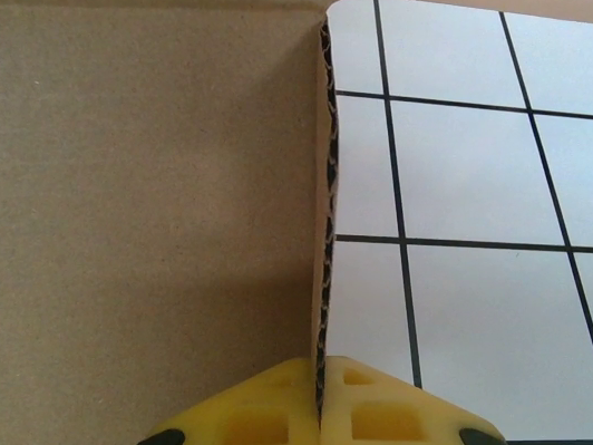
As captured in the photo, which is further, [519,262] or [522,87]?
[522,87]

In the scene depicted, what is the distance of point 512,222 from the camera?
25.0cm

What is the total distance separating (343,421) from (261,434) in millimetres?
15

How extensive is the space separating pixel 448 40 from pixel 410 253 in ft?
0.564

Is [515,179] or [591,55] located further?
[591,55]

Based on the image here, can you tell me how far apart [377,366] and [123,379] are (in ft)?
0.367

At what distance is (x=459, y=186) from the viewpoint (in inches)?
10.10

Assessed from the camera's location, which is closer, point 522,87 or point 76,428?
point 76,428

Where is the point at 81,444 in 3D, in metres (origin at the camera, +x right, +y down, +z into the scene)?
(-0.083, 0.086, 0.172)

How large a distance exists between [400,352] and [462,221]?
0.085 meters

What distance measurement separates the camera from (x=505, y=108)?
0.946 feet

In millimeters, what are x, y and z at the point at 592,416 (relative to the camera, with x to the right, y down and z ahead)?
(143, 94, 207)

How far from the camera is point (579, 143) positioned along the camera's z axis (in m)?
0.283

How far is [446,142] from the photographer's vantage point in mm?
270

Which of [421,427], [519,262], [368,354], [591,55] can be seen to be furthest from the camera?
[591,55]

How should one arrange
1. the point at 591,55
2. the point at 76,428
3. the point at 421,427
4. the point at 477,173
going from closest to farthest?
the point at 421,427
the point at 76,428
the point at 477,173
the point at 591,55

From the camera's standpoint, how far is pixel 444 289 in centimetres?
22.7

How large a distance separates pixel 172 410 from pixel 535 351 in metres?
0.176

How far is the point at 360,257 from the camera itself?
23.0 cm

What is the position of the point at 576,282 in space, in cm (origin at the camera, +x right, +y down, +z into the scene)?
(15.6, 3.3, 23.8)

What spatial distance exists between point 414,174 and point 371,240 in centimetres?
5.2

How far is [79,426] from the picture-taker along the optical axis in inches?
6.84

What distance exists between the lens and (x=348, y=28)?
0.996 ft
